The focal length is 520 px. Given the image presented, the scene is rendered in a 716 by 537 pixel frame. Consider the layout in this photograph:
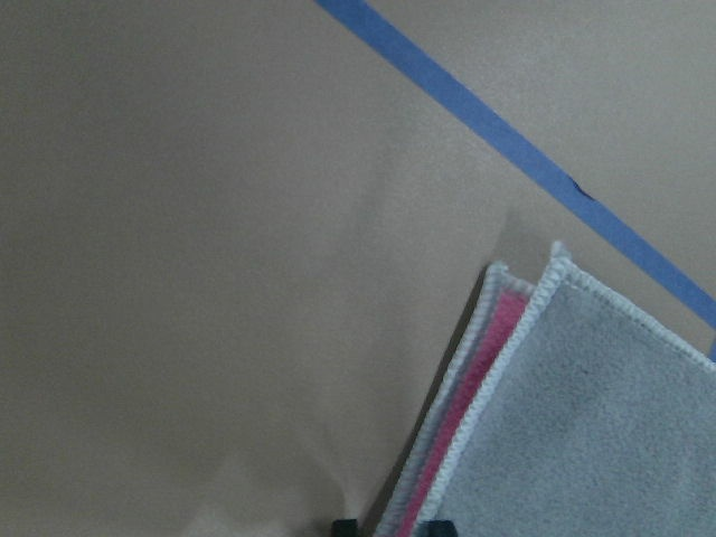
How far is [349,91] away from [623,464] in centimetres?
16.7

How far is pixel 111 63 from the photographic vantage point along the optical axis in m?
0.133

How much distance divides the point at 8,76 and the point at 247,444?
0.373ft

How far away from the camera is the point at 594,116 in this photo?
0.187 meters

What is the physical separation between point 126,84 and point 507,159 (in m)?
0.118

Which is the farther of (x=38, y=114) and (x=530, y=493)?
(x=530, y=493)

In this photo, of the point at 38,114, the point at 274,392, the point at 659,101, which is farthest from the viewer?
the point at 659,101

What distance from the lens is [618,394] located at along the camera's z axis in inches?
7.50

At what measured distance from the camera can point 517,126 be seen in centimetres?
17.6

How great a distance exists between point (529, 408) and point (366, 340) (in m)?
0.065

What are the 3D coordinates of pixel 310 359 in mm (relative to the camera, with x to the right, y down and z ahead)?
(-14, 27, 155)

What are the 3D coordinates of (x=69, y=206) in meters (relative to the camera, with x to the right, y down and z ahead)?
(-0.073, -0.016, 0.131)

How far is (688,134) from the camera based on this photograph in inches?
8.05

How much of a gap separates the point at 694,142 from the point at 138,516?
23.6cm

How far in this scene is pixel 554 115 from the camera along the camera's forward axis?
0.593 feet

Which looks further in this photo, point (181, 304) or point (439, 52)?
point (439, 52)

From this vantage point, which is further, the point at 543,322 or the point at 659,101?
the point at 659,101

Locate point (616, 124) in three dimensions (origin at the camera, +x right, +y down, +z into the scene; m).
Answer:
(0.096, -0.054, 0.191)

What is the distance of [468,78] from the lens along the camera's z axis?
169 mm

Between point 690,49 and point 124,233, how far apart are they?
0.218m

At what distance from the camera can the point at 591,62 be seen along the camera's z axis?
0.186 meters

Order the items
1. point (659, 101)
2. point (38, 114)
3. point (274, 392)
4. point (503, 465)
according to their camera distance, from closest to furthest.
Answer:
point (38, 114) → point (274, 392) → point (503, 465) → point (659, 101)

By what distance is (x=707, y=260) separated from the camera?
210 millimetres
